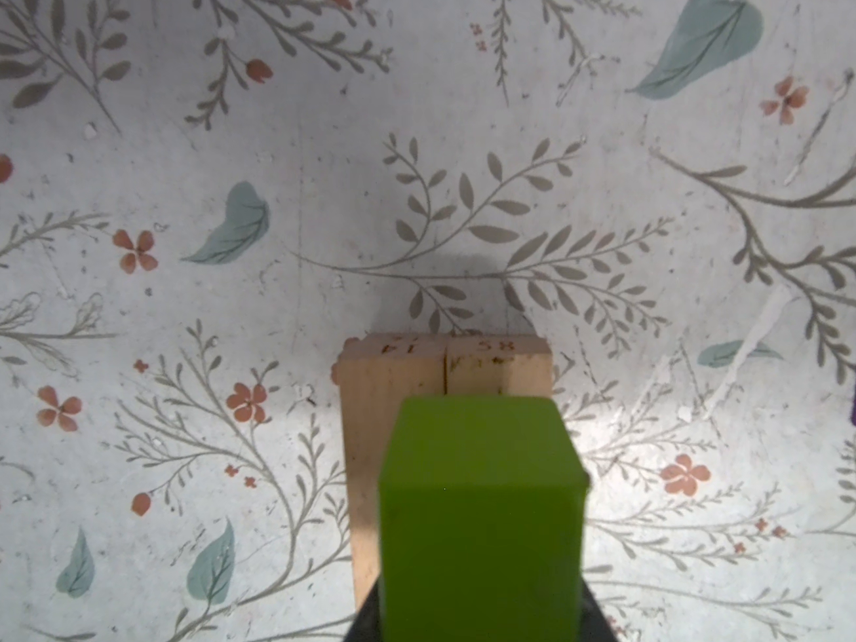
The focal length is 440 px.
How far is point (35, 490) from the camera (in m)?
0.141
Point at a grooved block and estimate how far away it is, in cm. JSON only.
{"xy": [491, 364], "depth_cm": 10.1}
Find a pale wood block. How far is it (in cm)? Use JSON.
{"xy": [390, 367], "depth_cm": 10.1}
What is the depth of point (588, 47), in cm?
11.2
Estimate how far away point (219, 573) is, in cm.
14.8
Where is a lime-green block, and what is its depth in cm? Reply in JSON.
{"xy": [482, 479], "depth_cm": 6.2}
